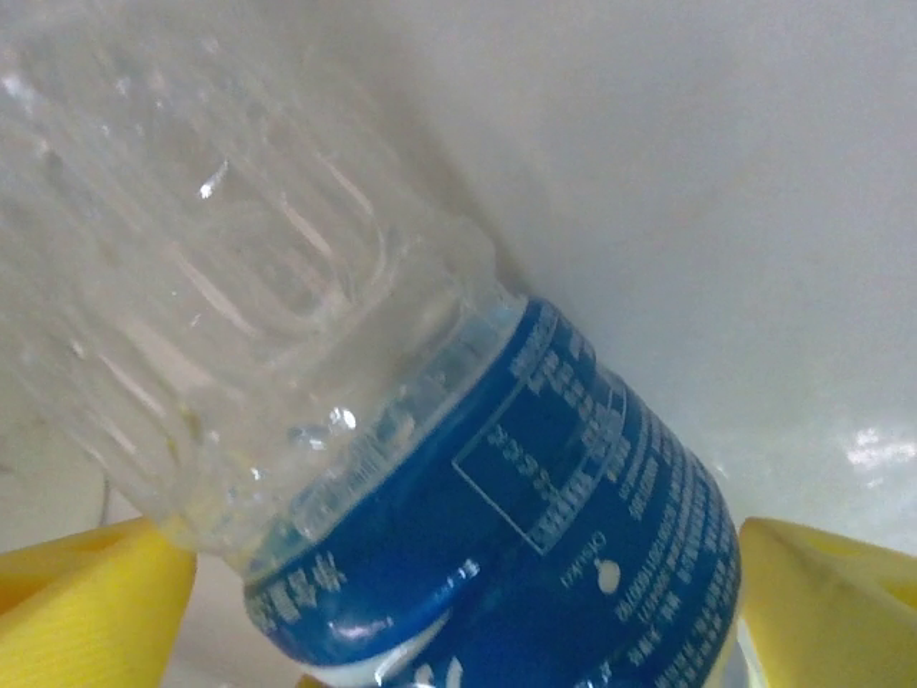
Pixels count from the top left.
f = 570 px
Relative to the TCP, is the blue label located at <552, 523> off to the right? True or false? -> True
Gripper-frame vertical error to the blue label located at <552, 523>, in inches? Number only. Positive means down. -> -0.9
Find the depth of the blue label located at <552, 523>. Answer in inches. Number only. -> 2.7
